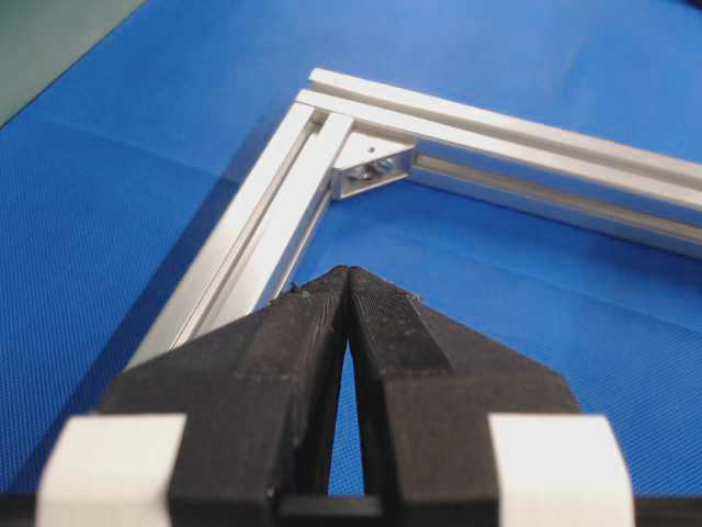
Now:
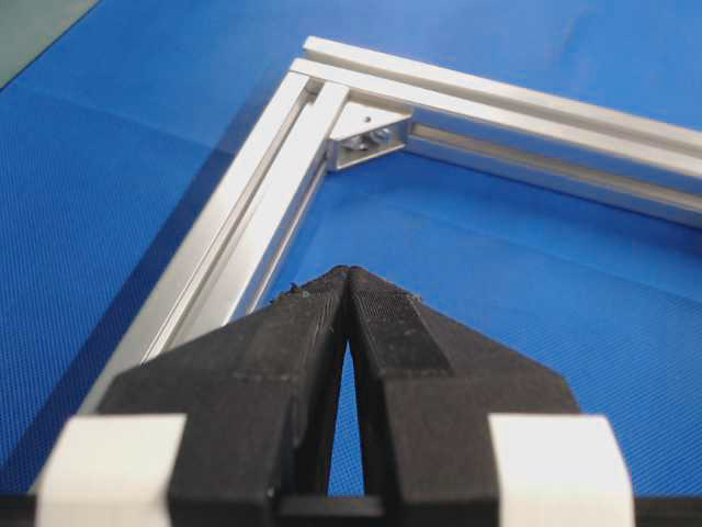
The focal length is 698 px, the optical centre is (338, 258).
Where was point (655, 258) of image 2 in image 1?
[654, 288]
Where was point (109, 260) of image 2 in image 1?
[116, 285]
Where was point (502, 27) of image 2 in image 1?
[504, 61]
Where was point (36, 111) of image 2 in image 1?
[47, 138]
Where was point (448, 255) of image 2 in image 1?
[450, 283]
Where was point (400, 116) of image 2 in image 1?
[404, 147]
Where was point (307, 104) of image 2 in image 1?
[312, 134]
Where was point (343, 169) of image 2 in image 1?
[347, 198]
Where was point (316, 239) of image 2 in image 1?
[320, 267]
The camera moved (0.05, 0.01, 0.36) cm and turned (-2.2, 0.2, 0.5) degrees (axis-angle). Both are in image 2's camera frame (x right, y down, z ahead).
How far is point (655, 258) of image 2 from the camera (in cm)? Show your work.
Match in image 1: (654, 288)
Lens distortion: small
Corrected for the turn = (654, 288) rotated by (2.2, -0.2, -0.5) degrees = (651, 258)
Parallax in x = 651 − 655 = -4 px, too small to triangulate
Depth ≈ 24.4 cm
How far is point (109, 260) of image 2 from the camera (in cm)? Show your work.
Match in image 1: (116, 285)
Lens distortion: small
Corrected for the turn = (116, 285) rotated by (2.2, -0.2, -0.5) degrees = (114, 260)
Parallax in x = 114 − 109 = 5 px, too small to triangulate
Depth ≈ 22.9 cm
